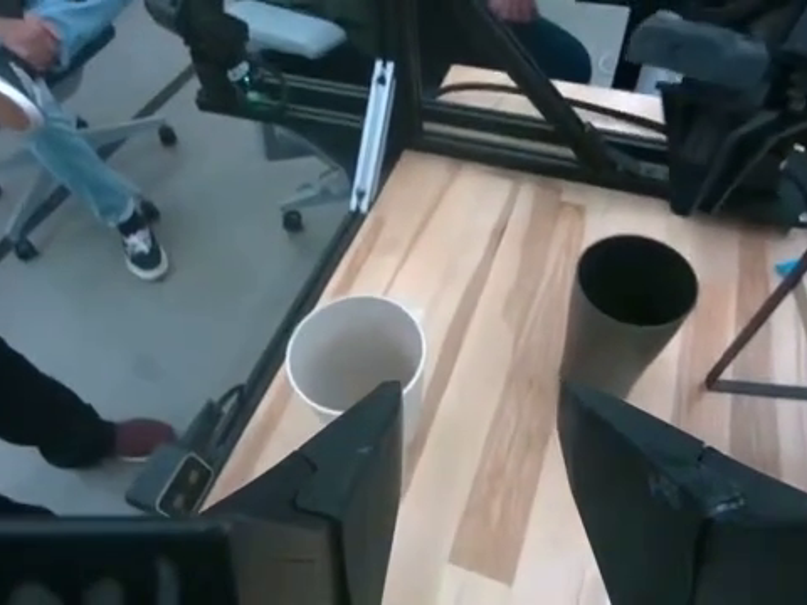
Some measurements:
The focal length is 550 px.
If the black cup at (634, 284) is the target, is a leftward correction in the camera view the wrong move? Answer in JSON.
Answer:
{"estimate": "yes"}
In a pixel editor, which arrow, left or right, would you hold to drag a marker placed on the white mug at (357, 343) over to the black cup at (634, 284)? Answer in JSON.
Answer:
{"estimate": "right"}
